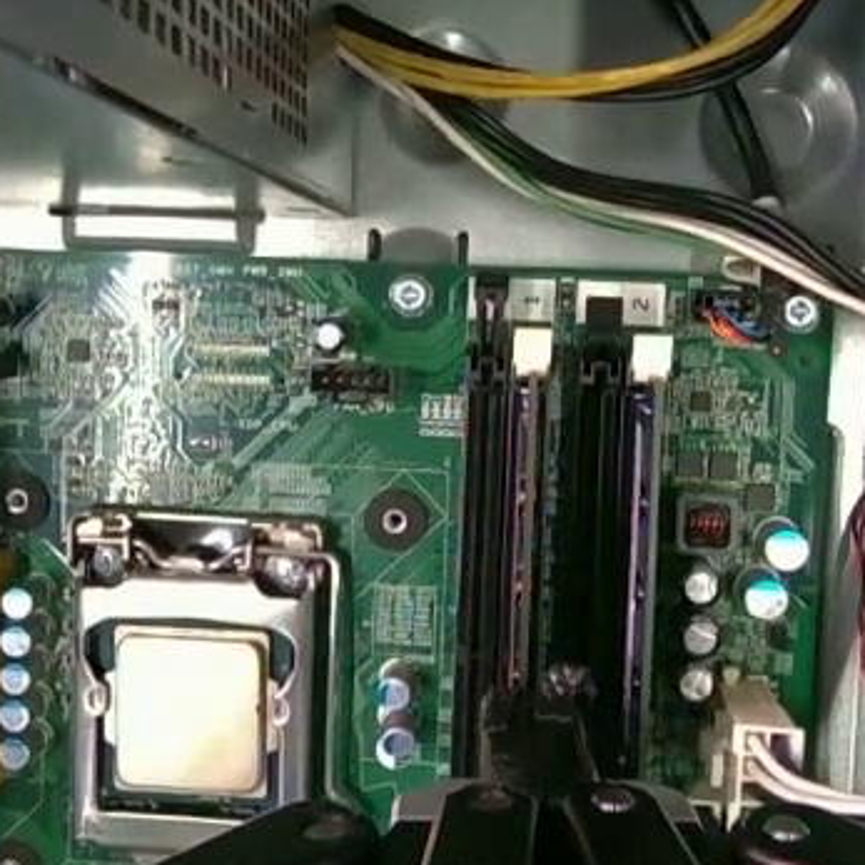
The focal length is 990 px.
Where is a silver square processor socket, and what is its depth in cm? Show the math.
Pixel: (185, 721)
Opposite edges: (184, 794), (188, 630)
Size in pixels = √((188 − 184)² + (794 − 630)²) = 164 px
Actual size ≈ 3.2 cm
Distance = focal length × actual size / size in pixels = 990 × 3.2 / 164 = 19.3 cm
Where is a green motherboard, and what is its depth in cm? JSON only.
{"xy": [86, 559], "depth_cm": 19.1}
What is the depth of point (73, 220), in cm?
19.6
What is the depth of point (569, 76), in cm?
15.9
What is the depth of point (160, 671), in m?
0.19
